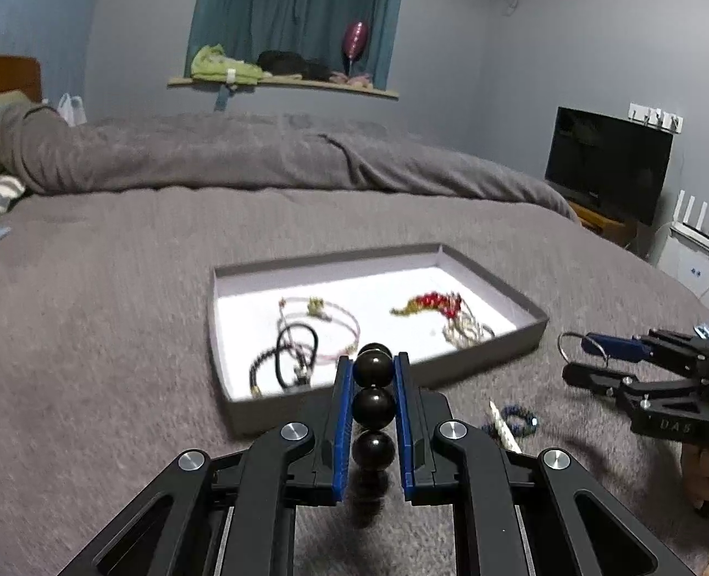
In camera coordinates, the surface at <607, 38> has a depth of 1112 mm.
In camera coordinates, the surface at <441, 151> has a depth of 892 mm.
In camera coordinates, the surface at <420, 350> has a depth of 294 mm.
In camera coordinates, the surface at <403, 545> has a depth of 137 mm.
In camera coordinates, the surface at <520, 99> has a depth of 1909 mm.
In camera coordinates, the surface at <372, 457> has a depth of 100 mm.
